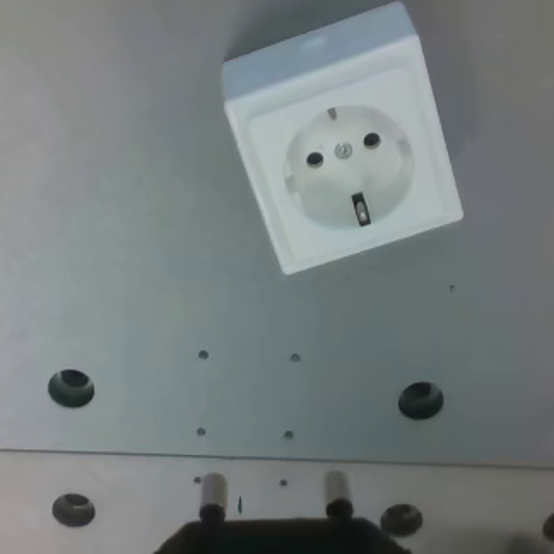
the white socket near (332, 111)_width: 6 cm
